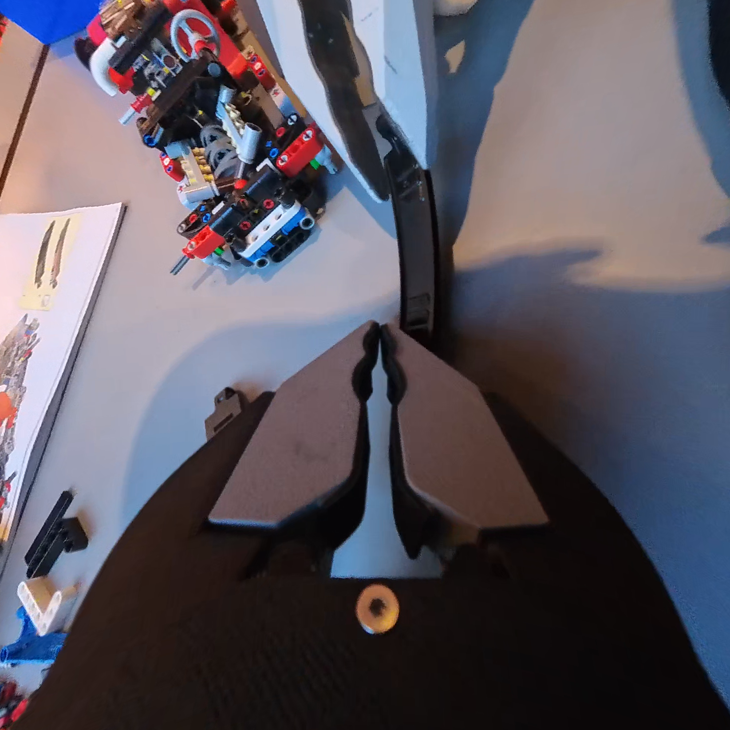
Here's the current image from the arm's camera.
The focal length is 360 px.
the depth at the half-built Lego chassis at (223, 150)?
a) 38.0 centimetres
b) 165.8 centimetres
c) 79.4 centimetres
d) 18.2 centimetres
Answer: d)
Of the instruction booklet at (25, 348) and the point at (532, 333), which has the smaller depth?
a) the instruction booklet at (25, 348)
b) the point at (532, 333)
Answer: b)
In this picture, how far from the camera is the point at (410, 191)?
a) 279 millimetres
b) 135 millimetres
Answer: b)
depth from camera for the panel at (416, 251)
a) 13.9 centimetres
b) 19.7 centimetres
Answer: a)
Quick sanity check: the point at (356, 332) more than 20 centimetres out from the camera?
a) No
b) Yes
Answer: a)
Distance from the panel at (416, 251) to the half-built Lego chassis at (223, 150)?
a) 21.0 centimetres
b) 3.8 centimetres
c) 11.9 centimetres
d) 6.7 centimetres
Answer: c)
